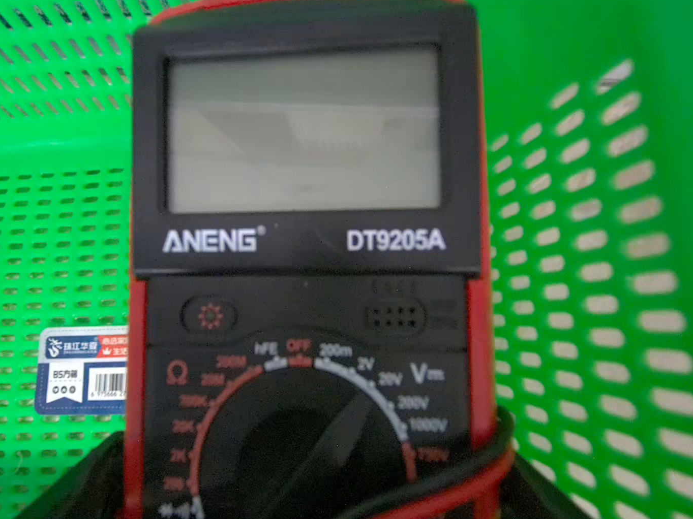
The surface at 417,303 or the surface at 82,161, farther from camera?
The surface at 82,161
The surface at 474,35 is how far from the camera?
8.5 cm
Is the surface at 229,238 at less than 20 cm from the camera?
Yep
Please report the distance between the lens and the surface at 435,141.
8.4 cm
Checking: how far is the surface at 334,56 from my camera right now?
8.3 cm
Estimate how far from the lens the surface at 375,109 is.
8.3 cm
